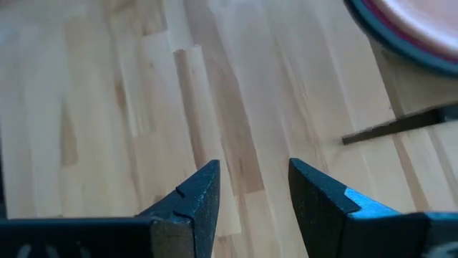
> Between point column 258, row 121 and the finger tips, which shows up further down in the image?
The finger tips.
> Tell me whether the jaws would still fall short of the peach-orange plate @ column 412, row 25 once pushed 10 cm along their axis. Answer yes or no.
No.
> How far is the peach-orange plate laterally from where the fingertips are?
Right by 8.7 cm.
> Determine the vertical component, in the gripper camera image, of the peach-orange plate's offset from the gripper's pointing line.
Up by 6.5 cm.
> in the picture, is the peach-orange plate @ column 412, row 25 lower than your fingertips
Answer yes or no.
No.
